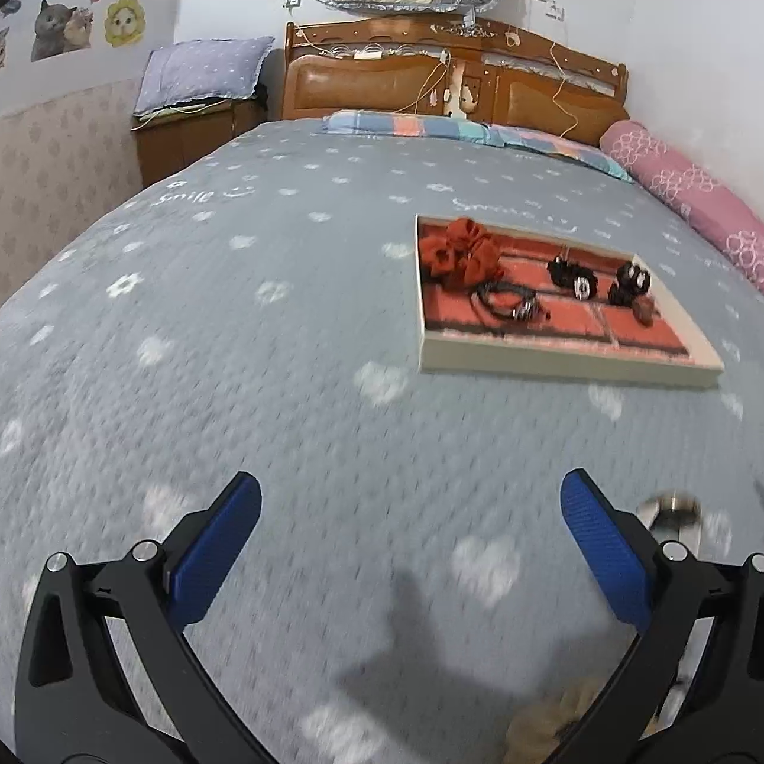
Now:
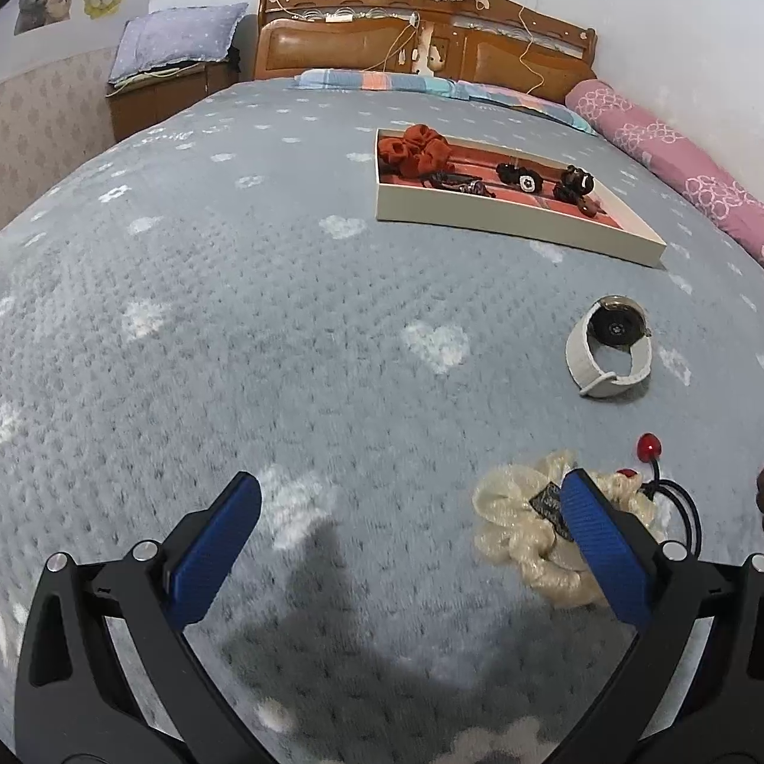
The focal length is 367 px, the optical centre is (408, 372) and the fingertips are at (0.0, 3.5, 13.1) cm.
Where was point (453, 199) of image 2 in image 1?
[509, 350]
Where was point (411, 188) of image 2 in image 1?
[462, 339]
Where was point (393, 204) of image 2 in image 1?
[440, 355]
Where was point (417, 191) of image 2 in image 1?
[468, 345]
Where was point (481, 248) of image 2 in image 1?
[537, 411]
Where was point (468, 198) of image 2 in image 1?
[525, 349]
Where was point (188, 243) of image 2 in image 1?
[204, 399]
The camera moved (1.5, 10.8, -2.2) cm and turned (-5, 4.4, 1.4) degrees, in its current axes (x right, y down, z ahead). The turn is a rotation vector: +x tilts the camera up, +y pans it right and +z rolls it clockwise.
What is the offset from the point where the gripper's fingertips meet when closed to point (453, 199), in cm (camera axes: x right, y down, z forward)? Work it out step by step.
Same point in image 1: (509, 350)
Lens distortion: too large to triangulate
Depth ~ 29.0 cm
Right of the camera ~ 3.9 cm
Down from the camera ~ -14.9 cm
From the fingertips = (right, down, depth) - fingertips = (3.9, -14.9, 29.0) - (0.0, 3.5, 13.1) = (3.9, -18.4, 15.9) cm
Would the fingertips close on that exact spot? no
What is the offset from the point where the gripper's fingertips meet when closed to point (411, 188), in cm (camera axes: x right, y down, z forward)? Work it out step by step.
Same point in image 1: (462, 339)
Lens distortion: too large to triangulate
Depth ~ 28.1 cm
Right of the camera ~ 0.2 cm
Down from the camera ~ -15.5 cm
From the fingertips = (right, down, depth) - fingertips = (0.2, -15.5, 28.1) - (0.0, 3.5, 13.1) = (0.2, -19.0, 15.0) cm
Would the fingertips close on that exact spot? no
